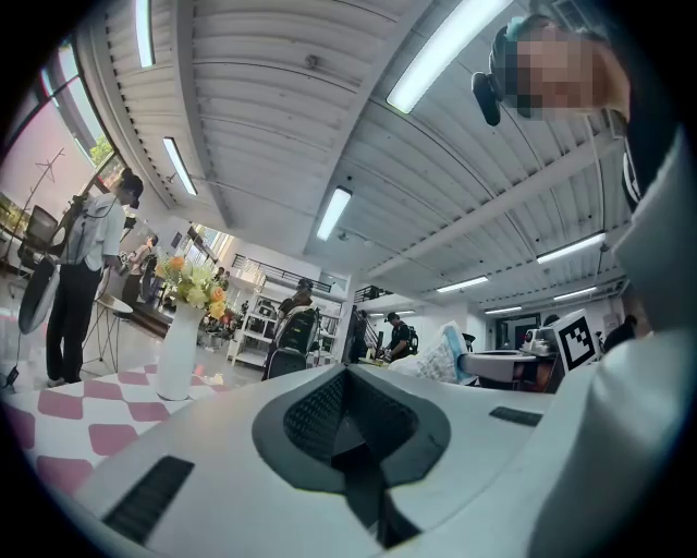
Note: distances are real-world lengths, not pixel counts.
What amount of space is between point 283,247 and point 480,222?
4159 mm

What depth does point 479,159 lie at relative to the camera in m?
1.26

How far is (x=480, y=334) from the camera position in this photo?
4694 mm

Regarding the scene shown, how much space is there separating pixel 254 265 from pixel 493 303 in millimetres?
8601

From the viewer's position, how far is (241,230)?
3612 millimetres

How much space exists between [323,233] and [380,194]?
1076 mm

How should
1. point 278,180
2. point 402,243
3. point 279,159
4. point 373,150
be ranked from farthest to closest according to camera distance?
point 402,243 > point 278,180 > point 279,159 > point 373,150

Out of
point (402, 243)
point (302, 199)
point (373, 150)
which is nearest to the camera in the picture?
point (373, 150)

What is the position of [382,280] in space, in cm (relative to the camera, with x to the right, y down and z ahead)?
(95.0, 7.2, 466.8)

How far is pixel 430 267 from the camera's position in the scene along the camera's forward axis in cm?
361.2

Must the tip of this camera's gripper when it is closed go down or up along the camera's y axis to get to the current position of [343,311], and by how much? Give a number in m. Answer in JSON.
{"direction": "down", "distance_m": 0.754}

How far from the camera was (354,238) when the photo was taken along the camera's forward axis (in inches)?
127.21

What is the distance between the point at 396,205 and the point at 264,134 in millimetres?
1998

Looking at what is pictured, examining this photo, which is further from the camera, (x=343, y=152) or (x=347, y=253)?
(x=347, y=253)

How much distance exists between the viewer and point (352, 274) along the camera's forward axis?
4.37 metres

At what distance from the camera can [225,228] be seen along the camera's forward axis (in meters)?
3.43

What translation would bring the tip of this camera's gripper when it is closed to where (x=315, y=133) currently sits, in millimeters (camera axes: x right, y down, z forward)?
(-386, -1643, 1331)

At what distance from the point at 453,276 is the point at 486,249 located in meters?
1.32

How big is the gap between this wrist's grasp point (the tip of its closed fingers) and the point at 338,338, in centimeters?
387.8

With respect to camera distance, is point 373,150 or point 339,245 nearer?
point 373,150

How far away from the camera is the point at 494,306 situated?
450.4 cm

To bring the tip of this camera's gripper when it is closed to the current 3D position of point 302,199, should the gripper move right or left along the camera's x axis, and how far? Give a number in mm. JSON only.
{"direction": "left", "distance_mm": 785}

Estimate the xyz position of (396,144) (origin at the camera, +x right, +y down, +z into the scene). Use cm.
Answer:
(49.6, -141.1, 141.6)

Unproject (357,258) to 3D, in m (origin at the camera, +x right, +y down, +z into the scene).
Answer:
(0.198, -0.480, 4.050)

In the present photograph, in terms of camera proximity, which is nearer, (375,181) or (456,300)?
(375,181)

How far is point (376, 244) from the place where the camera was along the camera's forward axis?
3.22 meters

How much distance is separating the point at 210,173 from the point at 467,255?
4.96 meters
